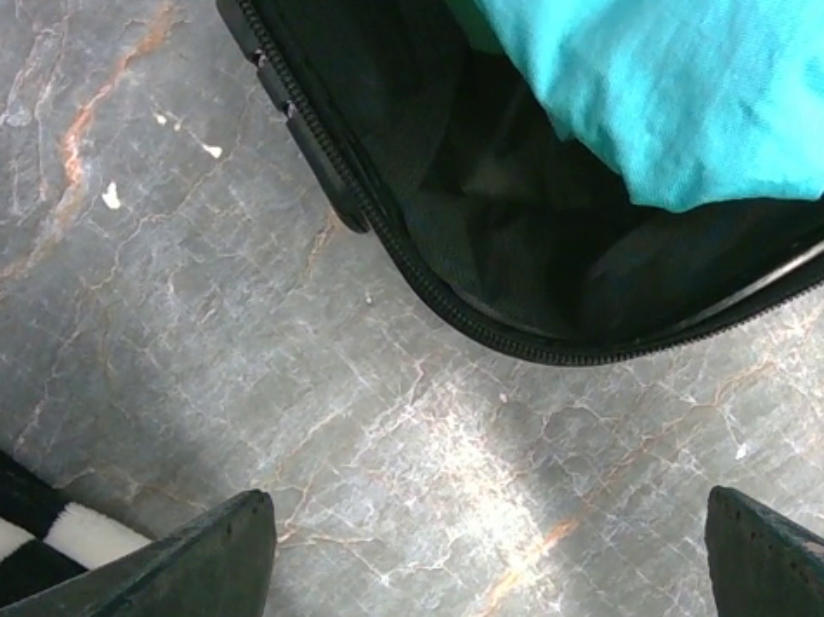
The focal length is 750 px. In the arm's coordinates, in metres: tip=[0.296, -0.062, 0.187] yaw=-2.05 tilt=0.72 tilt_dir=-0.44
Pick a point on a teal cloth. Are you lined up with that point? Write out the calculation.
Teal cloth: at (712, 84)
Where the gripper would land if lowered straight down: (504, 382)
Error right in the picture ≈ 0.057 m
Error up in the picture ≈ 0.093 m
Picture right, in the arm's axes = (cos(yaw), sin(yaw)) = (cos(-2.05), sin(-2.05)) = (-0.461, -0.887)
Picture up, in the arm's axes = (-sin(yaw), cos(yaw)) = (0.887, -0.461)
Move = error right * picture right + error up * picture up = 0.057 * (-0.461, -0.887) + 0.093 * (0.887, -0.461) = (0.056, -0.093) m
Goal = tip + move = (0.296, -0.062) + (0.056, -0.093) = (0.352, -0.155) m
Length of the move = sqrt(0.056^2 + (-0.093)^2) = 0.109 m
Lined up (within 0.02 m)? 0.109 >= 0.02, so no
